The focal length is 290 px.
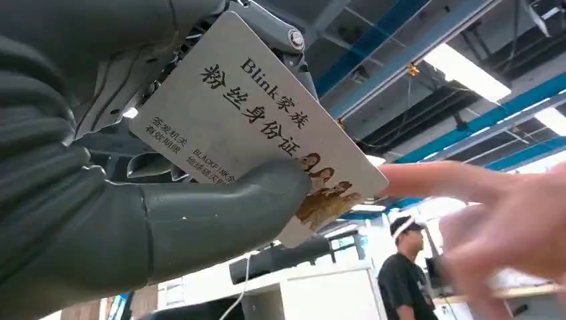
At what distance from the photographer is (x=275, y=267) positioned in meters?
0.480

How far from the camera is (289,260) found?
0.487 m

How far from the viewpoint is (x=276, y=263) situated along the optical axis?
0.480 meters

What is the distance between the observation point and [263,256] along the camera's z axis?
1.624 ft
